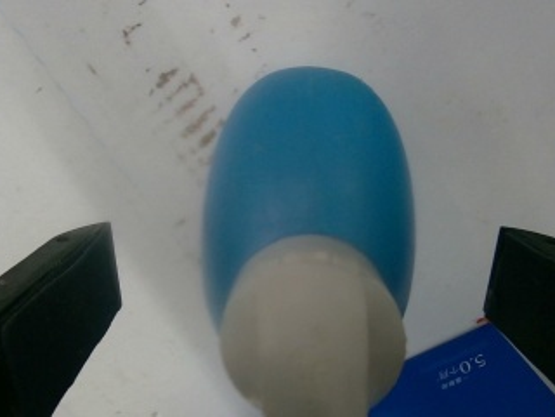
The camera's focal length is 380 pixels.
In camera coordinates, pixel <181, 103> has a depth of 0.238 m.
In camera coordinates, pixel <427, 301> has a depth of 0.271 m.
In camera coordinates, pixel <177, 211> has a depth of 0.258 m.
